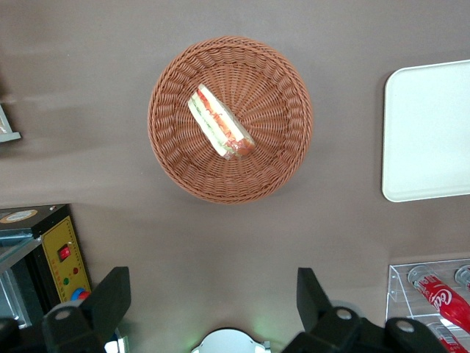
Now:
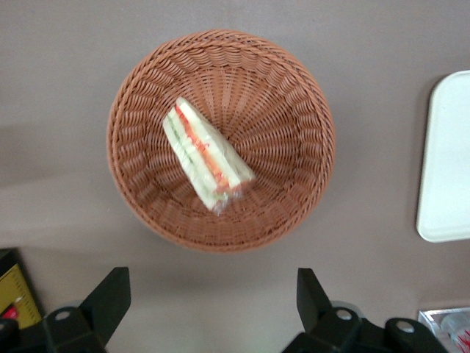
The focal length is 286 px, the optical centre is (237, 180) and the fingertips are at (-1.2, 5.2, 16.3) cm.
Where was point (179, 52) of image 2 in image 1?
[202, 51]
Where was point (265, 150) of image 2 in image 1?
[262, 125]
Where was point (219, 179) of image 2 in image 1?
[229, 135]
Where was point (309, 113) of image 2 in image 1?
[294, 96]
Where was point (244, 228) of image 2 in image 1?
[246, 186]
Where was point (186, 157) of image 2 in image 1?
[205, 124]
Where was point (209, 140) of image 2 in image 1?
[222, 111]
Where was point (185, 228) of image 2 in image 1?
[201, 184]
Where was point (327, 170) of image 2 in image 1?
[307, 138]
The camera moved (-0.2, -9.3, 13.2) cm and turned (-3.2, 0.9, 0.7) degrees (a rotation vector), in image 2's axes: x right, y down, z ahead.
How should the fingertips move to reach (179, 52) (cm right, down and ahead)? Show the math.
In image 1: (202, 51)
Lens distortion: small
Without the rotation = (202, 51) rotated by (3.2, -0.9, -0.7) degrees = (195, 31)
Disparity in y = 31 - 52 = -21 px
Pixels from centre = 31 - 180 = -149 px
Depth = (focal length · move down - pixels from centre · move ahead) / disparity = (286 · (-9.3) - (-149) · 13.2) / (-21) = (-2659.8 - (-1966.8)) / (-21) = -693 / (-21) = 33.0 cm
Right of the camera = (x - centre x) · depth / focal length = (179 - 237) · 33.0 / 286 = -6.7 cm
Down from the camera = (y - centre y) · depth / focal length = (52 - 180) · 33.0 / 286 = -14.8 cm
Offset = (right, down, depth) - fingertips = (-6.7, -14.8, 33.0) - (-1.2, 5.2, 16.3) = (-5.5, -20.0, 16.7) cm
Is that point where the fingertips would close? no
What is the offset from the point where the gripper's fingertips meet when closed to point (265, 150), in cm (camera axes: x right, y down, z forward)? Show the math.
In image 1: (262, 125)
Lens distortion: small
Without the rotation = (262, 125) rotated by (3.2, -0.9, -0.7) degrees = (257, 108)
Disparity in y = 108 - 150 = -42 px
Pixels from centre = 108 - 180 = -72 px
Depth = (focal length · move down - pixels from centre · move ahead) / disparity = (286 · (-9.3) - (-72) · 13.2) / (-42) = (-2659.8 - (-950.4)) / (-42) = -1709.4 / (-42) = 40.7 cm
Right of the camera = (x - centre x) · depth / focal length = (265 - 237) · 40.7 / 286 = 4.0 cm
Down from the camera = (y - centre y) · depth / focal length = (150 - 180) · 40.7 / 286 = -4.3 cm
Offset = (right, down, depth) - fingertips = (4.0, -4.3, 40.7) - (-1.2, 5.2, 16.3) = (5.2, -9.5, 24.4) cm
Is that point where the fingertips would close? no
